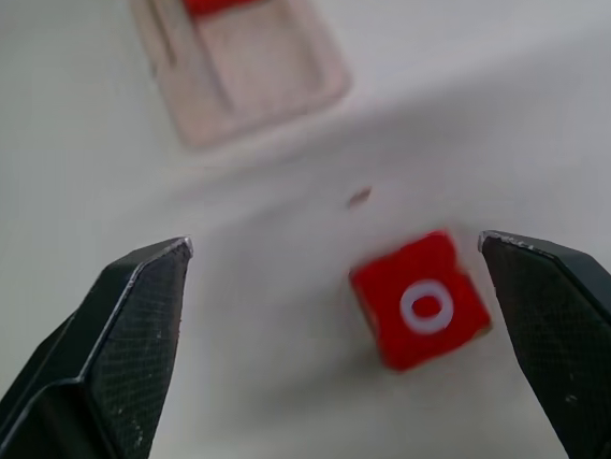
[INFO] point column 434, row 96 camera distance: 145 mm
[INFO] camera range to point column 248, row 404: 111 mm
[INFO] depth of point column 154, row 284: 79 mm
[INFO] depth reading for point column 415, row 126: 142 mm
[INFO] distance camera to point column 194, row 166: 138 mm
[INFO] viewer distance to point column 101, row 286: 70 mm
